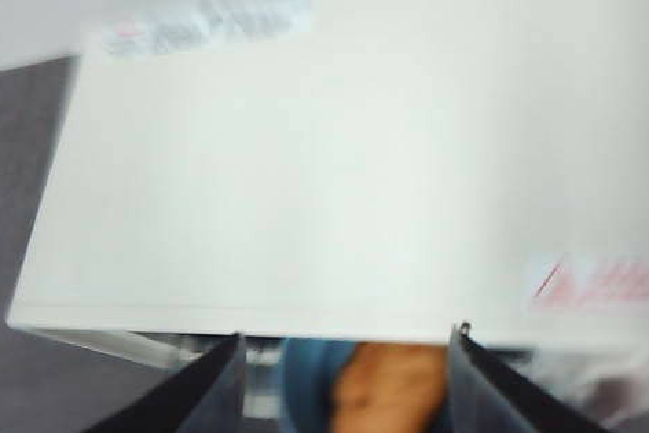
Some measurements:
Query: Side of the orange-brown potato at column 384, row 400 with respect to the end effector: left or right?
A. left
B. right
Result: B.
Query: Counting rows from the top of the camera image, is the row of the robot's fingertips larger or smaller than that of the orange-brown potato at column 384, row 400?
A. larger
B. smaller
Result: B.
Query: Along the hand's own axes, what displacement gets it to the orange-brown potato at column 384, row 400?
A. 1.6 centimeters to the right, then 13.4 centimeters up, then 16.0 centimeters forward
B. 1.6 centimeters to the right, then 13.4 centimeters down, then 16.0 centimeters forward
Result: B.
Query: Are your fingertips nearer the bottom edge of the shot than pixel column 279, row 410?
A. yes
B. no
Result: B.
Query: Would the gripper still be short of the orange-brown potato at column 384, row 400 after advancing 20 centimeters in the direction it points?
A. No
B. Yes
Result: A.
